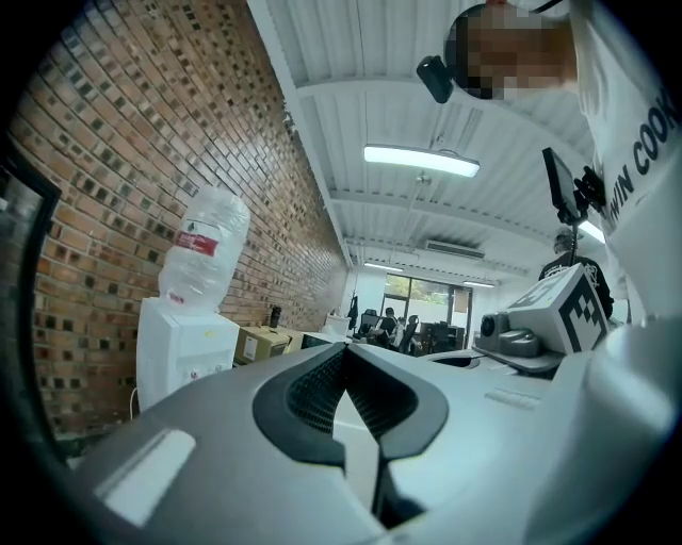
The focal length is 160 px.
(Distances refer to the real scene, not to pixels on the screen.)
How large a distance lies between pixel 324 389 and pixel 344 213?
337.1 centimetres

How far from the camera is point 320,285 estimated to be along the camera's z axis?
9.220 feet

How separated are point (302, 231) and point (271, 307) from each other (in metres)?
0.912

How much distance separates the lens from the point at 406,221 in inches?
114.08

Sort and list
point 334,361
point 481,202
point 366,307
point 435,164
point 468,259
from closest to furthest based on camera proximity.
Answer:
point 334,361
point 435,164
point 481,202
point 468,259
point 366,307

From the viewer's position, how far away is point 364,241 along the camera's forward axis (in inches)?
153.81

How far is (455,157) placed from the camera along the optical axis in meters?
1.115

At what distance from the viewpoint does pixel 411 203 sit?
222.4 cm

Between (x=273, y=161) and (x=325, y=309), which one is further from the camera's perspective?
(x=325, y=309)

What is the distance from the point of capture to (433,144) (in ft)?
4.095

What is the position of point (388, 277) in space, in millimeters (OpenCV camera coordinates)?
(1351, 226, 4642)

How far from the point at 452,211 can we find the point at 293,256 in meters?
2.506

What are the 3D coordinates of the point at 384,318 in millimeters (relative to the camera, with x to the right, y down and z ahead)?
(764, 908, 2841)

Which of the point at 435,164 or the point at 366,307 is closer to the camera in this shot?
the point at 435,164

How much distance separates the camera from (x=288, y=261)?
64.93 inches

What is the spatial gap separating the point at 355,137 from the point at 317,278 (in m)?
2.080

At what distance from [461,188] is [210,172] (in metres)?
2.785

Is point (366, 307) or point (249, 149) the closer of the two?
point (249, 149)

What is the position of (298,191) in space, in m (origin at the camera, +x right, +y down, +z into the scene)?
(-0.457, -0.824, 1.552)

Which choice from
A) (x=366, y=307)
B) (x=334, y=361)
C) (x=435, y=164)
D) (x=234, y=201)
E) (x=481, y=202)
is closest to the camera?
(x=334, y=361)

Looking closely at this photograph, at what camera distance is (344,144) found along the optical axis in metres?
1.724

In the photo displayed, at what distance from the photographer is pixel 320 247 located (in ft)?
8.161

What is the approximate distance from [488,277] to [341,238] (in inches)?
186.15
